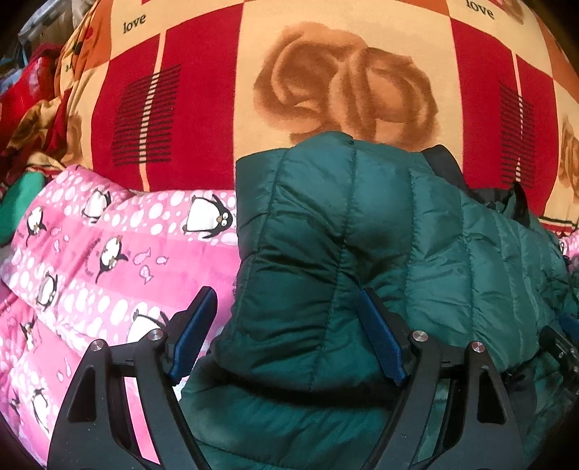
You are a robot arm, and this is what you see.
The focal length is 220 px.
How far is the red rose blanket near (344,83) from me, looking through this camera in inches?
7.1 in.
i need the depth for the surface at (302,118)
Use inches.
7.9 in.
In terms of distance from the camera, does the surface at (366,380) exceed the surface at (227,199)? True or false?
False.
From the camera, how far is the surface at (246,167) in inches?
6.4 in.
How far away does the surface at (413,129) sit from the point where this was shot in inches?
7.3 in.
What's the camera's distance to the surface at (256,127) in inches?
8.3 in.
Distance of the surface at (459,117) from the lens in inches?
6.6 in.
